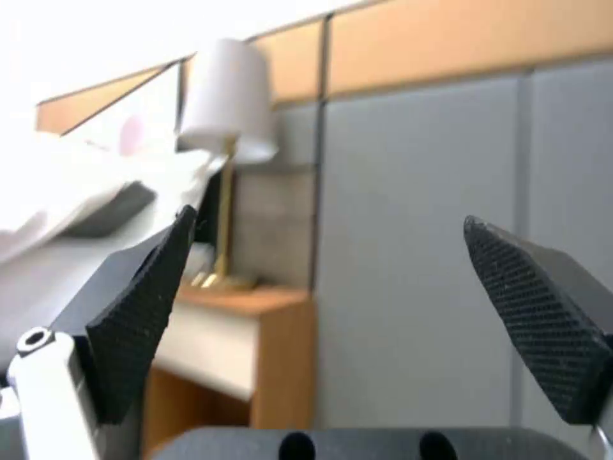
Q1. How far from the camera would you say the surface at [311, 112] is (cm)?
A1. Depth: 100.6 cm.

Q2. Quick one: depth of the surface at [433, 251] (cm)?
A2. That's 81.3 cm.

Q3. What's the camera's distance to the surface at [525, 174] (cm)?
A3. Depth: 71.8 cm.

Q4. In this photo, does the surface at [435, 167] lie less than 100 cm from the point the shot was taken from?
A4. Yes.

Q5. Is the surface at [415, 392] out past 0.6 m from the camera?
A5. Yes.

